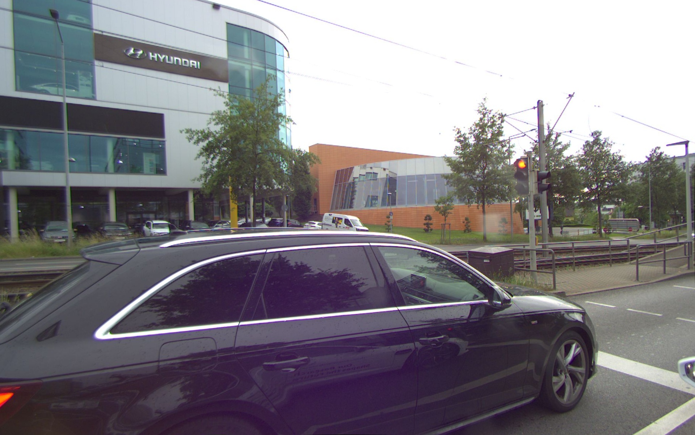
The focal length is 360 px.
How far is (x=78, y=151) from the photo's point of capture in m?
27.9

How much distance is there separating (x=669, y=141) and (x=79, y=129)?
118ft

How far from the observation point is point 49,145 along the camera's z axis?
26.9 meters

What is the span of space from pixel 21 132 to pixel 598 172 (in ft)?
195

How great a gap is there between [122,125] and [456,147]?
31.2 m

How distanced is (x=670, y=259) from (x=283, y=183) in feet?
67.6

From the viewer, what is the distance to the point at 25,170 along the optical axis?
1027 inches

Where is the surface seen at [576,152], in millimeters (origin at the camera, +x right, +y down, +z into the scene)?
(32086, -9229, 50437)

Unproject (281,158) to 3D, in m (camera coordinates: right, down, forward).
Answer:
(-4.74, -4.07, 24.57)

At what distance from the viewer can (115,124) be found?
28999mm

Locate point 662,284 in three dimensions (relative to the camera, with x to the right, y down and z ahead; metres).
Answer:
(7.75, 1.53, 8.83)

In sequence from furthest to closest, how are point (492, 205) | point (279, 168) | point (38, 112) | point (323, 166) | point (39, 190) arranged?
point (323, 166) > point (492, 205) > point (39, 190) > point (38, 112) > point (279, 168)

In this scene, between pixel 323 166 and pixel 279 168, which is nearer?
pixel 279 168

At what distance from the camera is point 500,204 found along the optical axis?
2166 inches

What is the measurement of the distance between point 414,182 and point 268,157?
50.8 metres

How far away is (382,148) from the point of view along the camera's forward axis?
2847 inches

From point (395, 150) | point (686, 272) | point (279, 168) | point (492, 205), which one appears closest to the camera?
point (686, 272)

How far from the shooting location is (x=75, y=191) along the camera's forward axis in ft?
115

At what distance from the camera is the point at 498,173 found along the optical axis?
33.4m

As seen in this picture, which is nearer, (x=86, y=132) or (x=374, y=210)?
(x=86, y=132)

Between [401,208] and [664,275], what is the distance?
43.9m

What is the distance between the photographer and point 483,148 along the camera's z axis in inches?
1354

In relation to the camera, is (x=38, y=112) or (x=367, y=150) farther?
(x=367, y=150)
